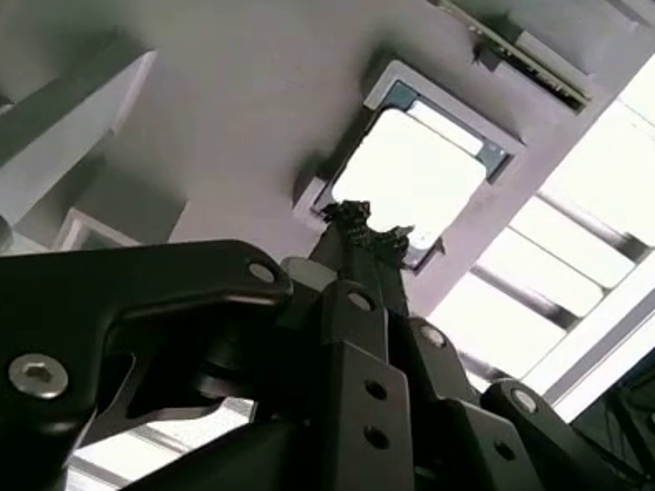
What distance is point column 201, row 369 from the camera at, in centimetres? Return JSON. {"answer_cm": 10.7}
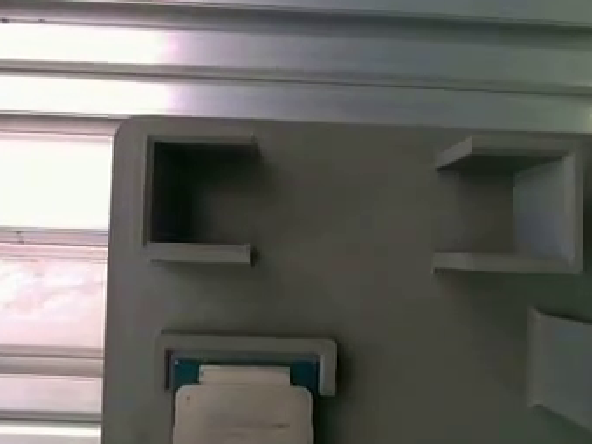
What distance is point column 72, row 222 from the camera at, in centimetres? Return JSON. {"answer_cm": 23.6}
